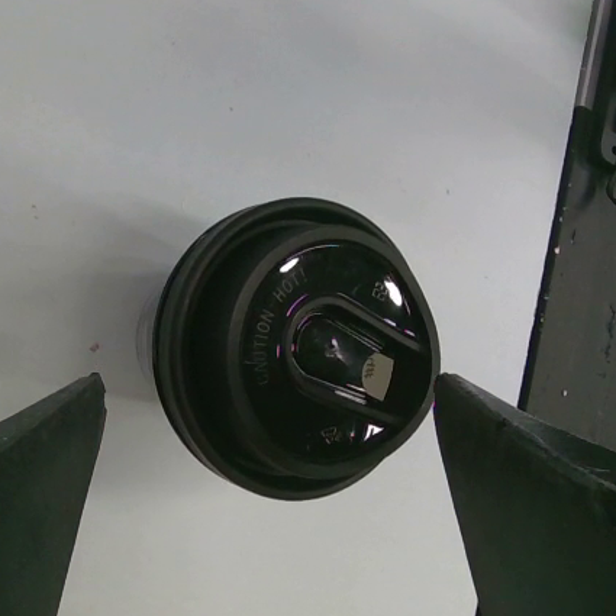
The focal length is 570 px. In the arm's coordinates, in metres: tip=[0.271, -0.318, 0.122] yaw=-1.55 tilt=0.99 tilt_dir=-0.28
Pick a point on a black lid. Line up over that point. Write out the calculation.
Black lid: at (294, 345)
Spot straight below the gripper: (265, 388)
Error right in the image: about 0.009 m
Error up in the image: about 0.012 m
Image right, in the arm's axes = (cos(yaw), sin(yaw)) = (cos(-1.55), sin(-1.55)) = (0.021, -1.000)
Image up, in the arm's axes = (-sin(yaw), cos(yaw)) = (1.000, 0.021)
Move = error right * image right + error up * image up = 0.009 * (0.021, -1.000) + 0.012 * (1.000, 0.021) = (0.012, -0.009) m
Target = tip + move = (0.271, -0.318) + (0.012, -0.009) = (0.283, -0.327) m
Distance to move = sqrt(0.012^2 + (-0.009)^2) = 0.015 m
Already lined up (within 0.02 m)? 0.015 < 0.02, so yes
